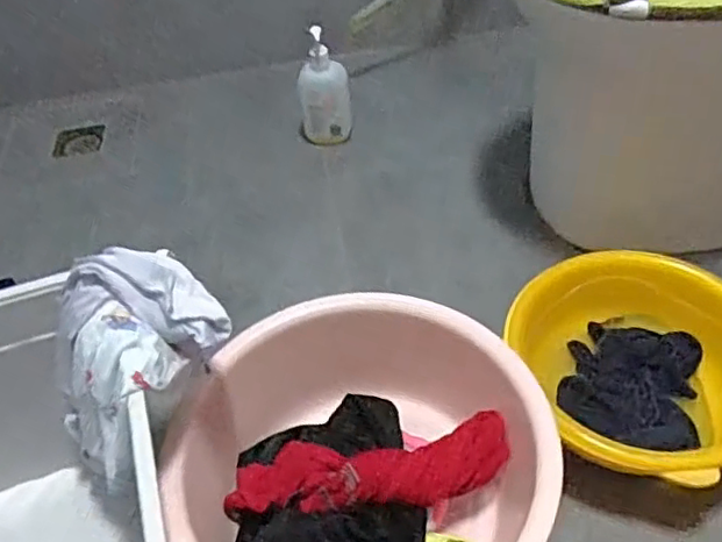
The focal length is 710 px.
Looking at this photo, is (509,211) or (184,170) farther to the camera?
(184,170)

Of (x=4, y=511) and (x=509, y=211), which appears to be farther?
(x=509, y=211)

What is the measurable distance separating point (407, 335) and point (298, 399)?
6.13 inches

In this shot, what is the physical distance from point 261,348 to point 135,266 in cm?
20.7

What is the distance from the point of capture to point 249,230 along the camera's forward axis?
1.181 metres

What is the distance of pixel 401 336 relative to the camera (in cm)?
87.9

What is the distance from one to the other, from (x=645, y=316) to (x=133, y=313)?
63.7 centimetres

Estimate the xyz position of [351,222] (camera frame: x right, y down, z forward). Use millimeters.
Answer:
(-15, -79, 1154)

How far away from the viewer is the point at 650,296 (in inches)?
35.48

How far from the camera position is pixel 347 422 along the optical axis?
82.3 centimetres

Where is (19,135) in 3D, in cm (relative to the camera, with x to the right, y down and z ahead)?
(-62.9, -24.9, 130.3)

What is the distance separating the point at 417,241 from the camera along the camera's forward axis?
1111 mm

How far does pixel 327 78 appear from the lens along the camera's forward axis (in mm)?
1198

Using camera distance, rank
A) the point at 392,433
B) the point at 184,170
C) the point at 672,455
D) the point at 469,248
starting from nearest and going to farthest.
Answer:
the point at 672,455 < the point at 392,433 < the point at 469,248 < the point at 184,170

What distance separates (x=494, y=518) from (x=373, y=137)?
0.727 meters

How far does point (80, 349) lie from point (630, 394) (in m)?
0.623

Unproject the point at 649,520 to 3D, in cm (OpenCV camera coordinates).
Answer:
(31.4, 27.1, 76.9)

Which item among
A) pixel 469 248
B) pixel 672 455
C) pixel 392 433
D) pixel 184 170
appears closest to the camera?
pixel 672 455

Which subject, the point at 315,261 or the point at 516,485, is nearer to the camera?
the point at 516,485

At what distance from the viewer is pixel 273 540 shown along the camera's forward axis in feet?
2.258

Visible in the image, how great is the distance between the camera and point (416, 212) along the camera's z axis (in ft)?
3.785

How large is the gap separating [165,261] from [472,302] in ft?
1.586

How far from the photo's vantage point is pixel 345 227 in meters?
1.147
